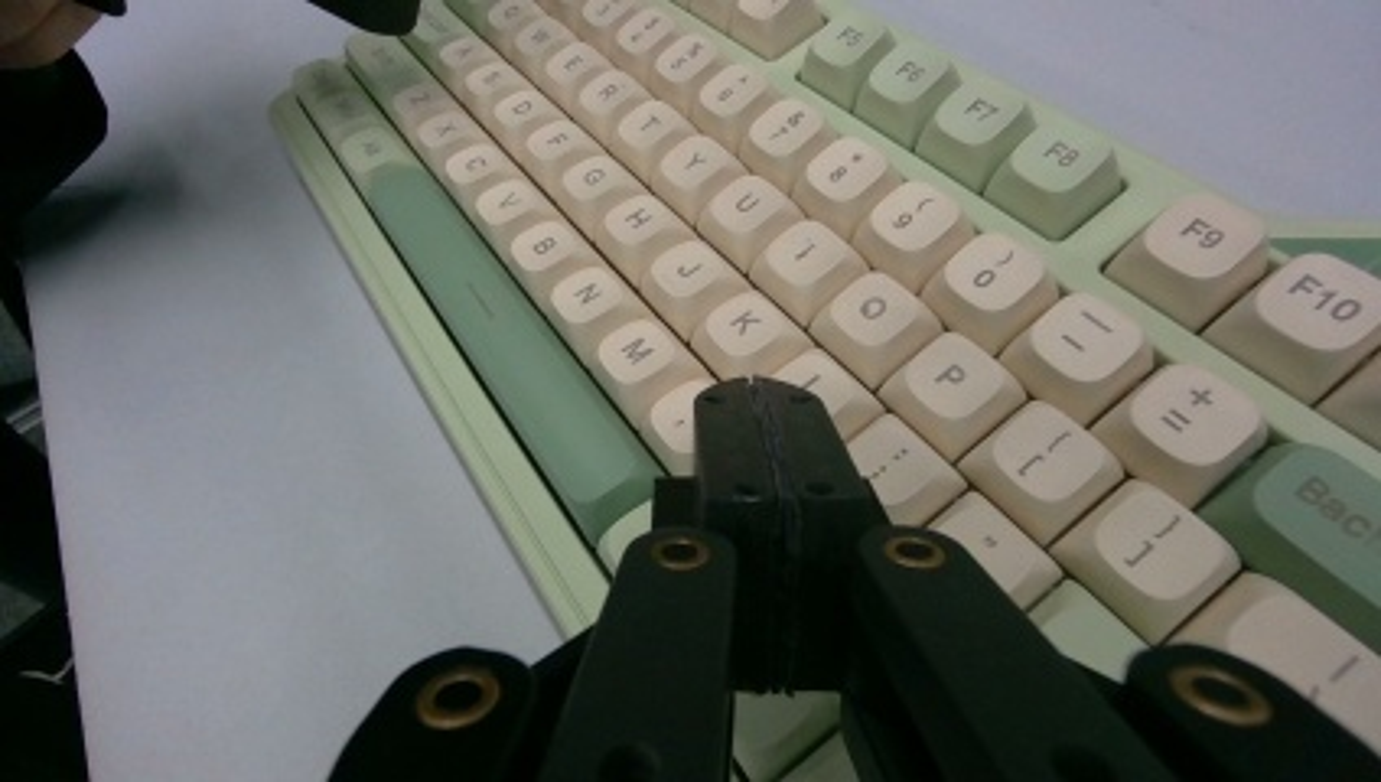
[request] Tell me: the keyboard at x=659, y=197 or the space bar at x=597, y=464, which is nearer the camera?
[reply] Of the two, the keyboard at x=659, y=197 and the space bar at x=597, y=464, the one nearest the camera is the space bar.
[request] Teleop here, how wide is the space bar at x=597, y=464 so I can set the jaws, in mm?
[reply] The real-world width of the space bar at x=597, y=464 is close to 17 mm.
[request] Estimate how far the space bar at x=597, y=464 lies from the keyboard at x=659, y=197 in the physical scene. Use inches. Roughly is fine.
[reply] The vector from the keyboard at x=659, y=197 to the space bar at x=597, y=464 has a length of 3 in.
